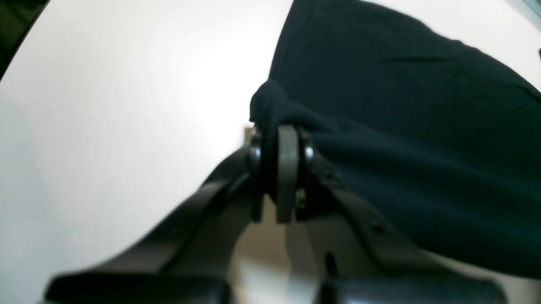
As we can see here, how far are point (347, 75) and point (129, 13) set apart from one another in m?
0.248

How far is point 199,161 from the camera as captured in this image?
0.221 m

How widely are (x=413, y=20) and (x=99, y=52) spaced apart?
36.6 cm

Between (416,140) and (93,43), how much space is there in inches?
13.86

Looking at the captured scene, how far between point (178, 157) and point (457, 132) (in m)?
0.296

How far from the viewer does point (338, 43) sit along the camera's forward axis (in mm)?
257

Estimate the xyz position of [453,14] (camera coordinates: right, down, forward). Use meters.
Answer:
(0.246, -0.193, 0.312)

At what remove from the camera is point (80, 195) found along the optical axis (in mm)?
201

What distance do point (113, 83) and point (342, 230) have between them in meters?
0.259

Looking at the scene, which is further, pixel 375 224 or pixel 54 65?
pixel 54 65

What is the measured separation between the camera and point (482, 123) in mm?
256

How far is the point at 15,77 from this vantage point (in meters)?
0.216

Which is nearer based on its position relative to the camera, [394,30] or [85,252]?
[85,252]

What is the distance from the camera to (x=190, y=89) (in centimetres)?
23.8

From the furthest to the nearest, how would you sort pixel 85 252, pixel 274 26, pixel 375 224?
pixel 274 26
pixel 85 252
pixel 375 224

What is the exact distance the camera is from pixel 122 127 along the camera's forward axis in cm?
21.9

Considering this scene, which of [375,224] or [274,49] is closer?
[375,224]

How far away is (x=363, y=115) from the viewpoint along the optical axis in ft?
0.787

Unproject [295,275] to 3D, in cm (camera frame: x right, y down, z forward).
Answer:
(1.9, 11.0, 20.9)

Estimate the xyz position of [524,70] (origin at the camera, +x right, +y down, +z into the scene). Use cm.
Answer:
(33.9, -11.4, 30.5)

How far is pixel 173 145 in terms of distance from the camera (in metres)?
0.222

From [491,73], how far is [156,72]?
38.8 cm

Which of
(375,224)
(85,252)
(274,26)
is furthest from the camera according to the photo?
(274,26)
